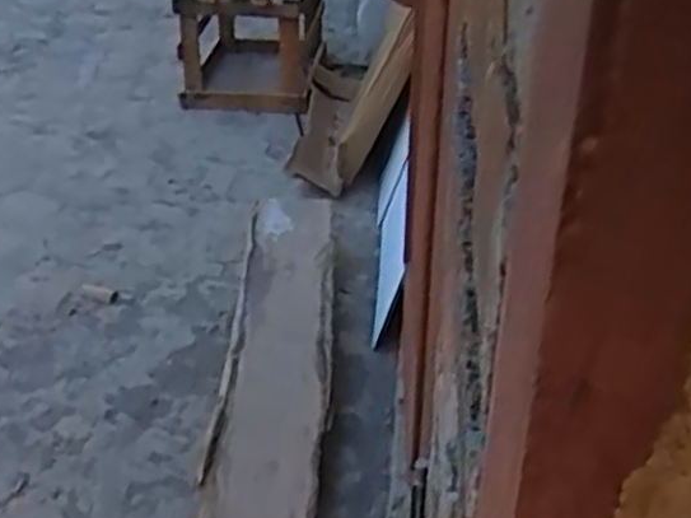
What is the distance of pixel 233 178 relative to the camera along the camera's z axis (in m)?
2.051

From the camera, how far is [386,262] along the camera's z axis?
1.716m

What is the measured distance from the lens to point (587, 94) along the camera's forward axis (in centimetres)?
10.1

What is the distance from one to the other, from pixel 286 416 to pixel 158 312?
0.419m

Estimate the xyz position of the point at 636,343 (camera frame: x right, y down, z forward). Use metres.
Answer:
(0.038, 0.011, 0.118)

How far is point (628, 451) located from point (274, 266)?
1523mm

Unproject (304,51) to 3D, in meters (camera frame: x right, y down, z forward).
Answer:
(-0.120, -0.611, 2.680)

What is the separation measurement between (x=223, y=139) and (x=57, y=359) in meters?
0.818

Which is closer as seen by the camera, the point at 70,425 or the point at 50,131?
the point at 70,425

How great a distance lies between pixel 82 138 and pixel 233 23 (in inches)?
22.88

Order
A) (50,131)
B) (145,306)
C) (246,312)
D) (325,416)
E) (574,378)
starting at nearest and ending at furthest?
(574,378) → (325,416) → (246,312) → (145,306) → (50,131)

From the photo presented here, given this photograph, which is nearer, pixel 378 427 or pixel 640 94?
pixel 640 94

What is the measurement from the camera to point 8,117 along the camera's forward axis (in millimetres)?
2356

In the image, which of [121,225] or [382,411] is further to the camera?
[121,225]

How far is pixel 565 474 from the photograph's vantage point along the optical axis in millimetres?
134

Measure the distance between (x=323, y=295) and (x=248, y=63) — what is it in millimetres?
1412

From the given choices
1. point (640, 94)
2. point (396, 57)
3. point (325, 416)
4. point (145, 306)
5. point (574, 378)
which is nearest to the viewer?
point (640, 94)

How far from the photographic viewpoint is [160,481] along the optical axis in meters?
1.300

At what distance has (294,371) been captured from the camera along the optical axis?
56.33 inches

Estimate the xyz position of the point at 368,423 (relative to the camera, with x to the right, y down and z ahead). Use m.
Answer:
(0.035, 0.246, 1.389)

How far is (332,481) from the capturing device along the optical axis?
4.199 ft

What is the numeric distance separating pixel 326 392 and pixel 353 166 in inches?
28.37

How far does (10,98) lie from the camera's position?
2421 millimetres
